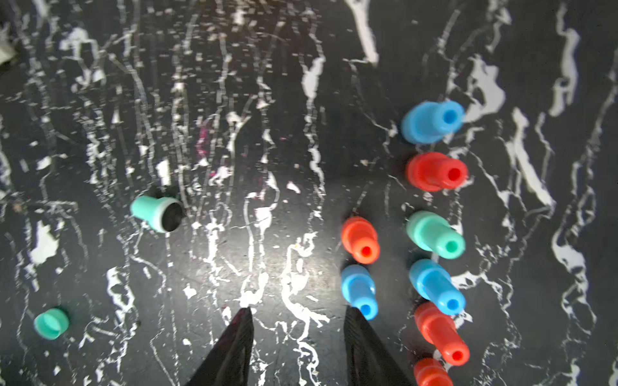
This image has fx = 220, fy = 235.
In the direction the gripper is pointing, how far off is the blue stamp @ (359,291)? 49 mm
What's the left-right separation from the fingertips to the blue stamp @ (359,291)? 42 mm right
